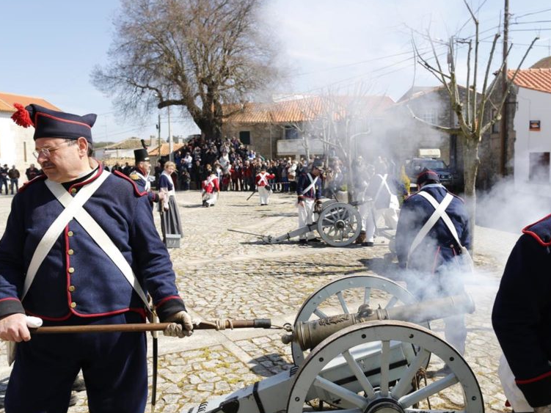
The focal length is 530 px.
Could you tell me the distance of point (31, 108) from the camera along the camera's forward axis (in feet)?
7.87

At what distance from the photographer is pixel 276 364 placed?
4155 millimetres

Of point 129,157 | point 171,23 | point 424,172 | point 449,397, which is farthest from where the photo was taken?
point 129,157

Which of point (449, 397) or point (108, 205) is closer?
point (108, 205)

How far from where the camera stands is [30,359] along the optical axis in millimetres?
2262

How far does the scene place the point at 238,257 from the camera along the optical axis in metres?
9.09

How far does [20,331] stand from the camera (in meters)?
2.13

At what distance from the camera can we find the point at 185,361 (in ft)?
14.1

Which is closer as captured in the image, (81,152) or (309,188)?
(81,152)

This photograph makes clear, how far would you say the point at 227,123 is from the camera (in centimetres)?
3765

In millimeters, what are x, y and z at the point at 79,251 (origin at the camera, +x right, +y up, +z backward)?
(-814, -187, -2290)

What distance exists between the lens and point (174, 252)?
9671 millimetres

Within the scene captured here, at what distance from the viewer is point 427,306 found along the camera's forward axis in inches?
112

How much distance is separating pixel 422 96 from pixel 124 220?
27.6 meters

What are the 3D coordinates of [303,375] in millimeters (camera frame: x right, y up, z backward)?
(125, -751, -2355)

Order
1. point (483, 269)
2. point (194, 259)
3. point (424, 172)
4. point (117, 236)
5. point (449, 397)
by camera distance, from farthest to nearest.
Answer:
point (194, 259) → point (483, 269) → point (424, 172) → point (449, 397) → point (117, 236)

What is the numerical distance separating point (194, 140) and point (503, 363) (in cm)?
3399

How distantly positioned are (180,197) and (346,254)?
16.7 meters

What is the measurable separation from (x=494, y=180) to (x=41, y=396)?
855 inches

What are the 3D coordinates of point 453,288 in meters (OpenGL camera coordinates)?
(1.28, -0.59, -3.75)

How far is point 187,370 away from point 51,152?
2.29 m

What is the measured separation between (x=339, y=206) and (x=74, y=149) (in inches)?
296

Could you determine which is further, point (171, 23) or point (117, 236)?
point (171, 23)
